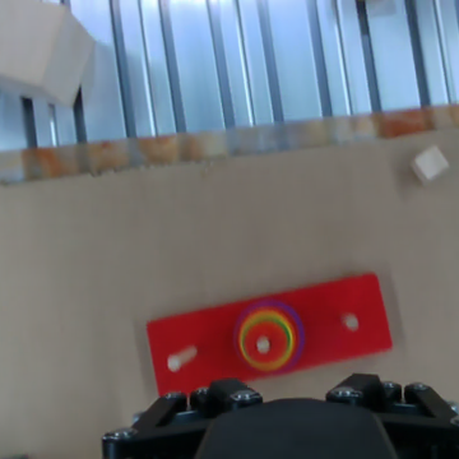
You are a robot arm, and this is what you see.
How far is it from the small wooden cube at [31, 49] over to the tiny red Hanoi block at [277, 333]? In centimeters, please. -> About 26.8 cm
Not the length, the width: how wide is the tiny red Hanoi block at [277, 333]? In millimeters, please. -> About 58 mm
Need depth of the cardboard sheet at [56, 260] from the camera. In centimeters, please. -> About 45.7 cm
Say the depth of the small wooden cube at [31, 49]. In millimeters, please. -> About 414 mm
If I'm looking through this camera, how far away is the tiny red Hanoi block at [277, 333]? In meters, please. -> About 0.394 m
